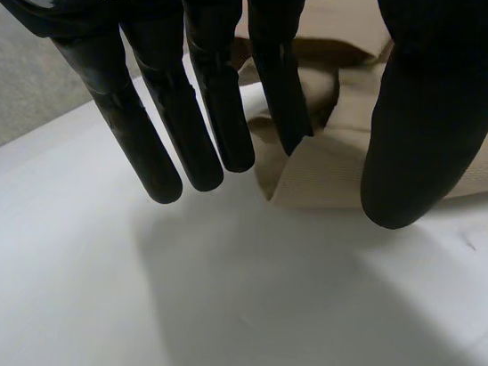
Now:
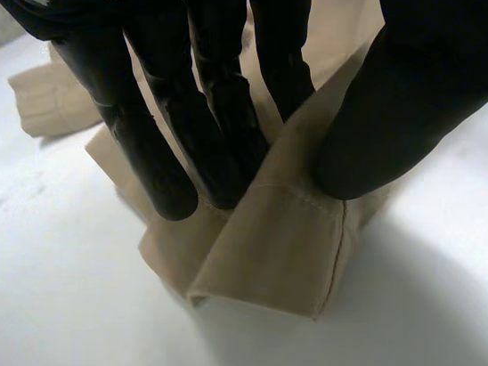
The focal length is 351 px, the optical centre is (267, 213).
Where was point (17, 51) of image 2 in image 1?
[78, 124]
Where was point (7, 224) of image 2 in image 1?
out of view
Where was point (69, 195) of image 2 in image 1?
out of view
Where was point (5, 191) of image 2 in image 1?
out of view
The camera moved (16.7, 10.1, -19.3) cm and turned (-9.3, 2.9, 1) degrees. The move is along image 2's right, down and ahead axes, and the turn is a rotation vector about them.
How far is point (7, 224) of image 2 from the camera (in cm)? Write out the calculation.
In image 1: out of view, so can't triangulate
Depth ≈ 22.7 cm
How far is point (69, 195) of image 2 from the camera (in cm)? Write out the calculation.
In image 1: out of view, so can't triangulate
Depth ≈ 22.5 cm
